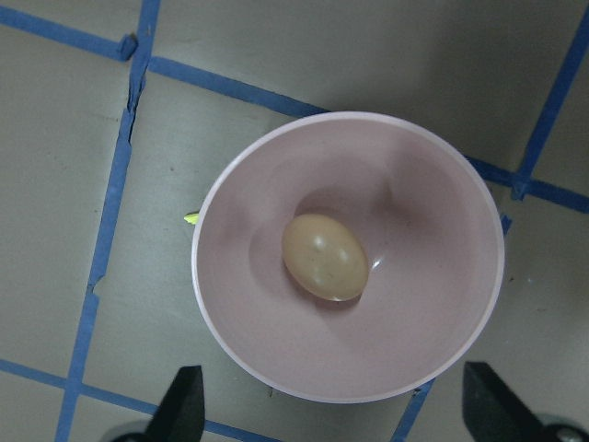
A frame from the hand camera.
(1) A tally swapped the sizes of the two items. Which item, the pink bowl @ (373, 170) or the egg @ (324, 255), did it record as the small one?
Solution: the pink bowl
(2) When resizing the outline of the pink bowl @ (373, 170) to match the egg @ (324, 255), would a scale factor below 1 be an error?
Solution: no
